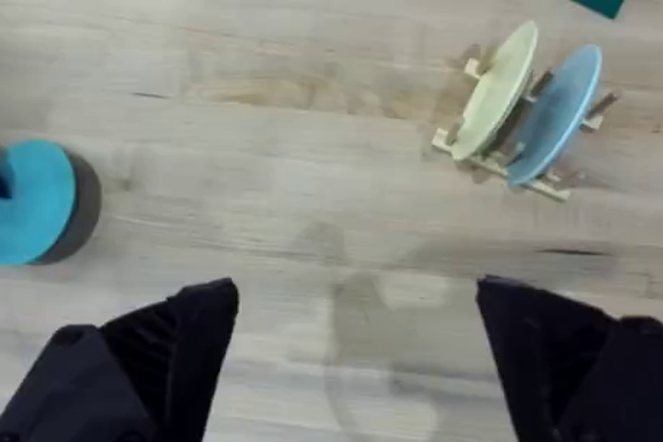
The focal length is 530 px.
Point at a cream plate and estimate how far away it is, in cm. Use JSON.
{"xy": [497, 87], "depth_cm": 40.3}
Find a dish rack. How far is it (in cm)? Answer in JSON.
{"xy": [547, 189], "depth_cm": 46.1}
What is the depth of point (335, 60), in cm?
48.3
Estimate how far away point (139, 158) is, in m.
0.486
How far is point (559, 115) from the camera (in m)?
0.389
